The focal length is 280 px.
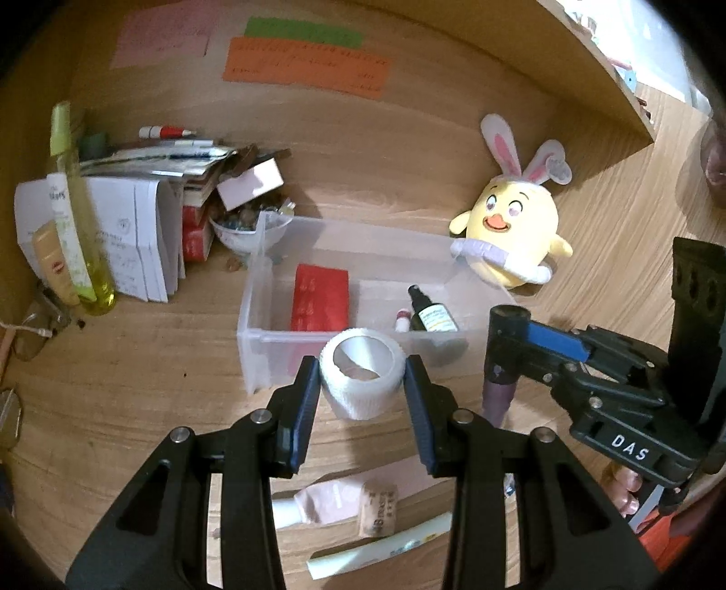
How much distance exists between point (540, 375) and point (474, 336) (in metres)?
0.092

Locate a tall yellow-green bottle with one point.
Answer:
[75,223]

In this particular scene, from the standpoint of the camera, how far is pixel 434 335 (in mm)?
200

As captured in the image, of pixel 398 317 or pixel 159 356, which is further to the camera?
pixel 398 317

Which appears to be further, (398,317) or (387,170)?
(387,170)

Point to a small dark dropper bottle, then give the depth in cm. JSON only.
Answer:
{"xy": [431, 313], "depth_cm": 26.8}

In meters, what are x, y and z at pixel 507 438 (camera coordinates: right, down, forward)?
(0.046, 0.046, 0.071)

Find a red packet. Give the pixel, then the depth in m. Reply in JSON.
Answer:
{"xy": [320, 297], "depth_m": 0.273}

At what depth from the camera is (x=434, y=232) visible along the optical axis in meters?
0.486

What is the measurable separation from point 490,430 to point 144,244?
279mm

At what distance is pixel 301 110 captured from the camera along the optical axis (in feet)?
0.973

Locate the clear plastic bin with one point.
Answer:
(254,336)

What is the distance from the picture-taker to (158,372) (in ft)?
0.612

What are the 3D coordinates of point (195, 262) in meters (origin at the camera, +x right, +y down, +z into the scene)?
(-0.207, -0.039, 0.300)

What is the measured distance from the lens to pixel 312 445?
0.607 ft

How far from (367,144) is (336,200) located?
97mm

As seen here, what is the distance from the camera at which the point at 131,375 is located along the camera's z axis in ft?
0.570

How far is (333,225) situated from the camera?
0.961 ft

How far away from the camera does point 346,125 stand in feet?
1.068

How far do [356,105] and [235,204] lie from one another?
0.668ft

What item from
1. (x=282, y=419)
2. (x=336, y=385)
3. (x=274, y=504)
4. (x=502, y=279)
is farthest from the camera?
(x=502, y=279)

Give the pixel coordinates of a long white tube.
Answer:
[386,552]

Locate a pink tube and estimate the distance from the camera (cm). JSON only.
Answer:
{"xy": [327, 499], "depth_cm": 14.5}
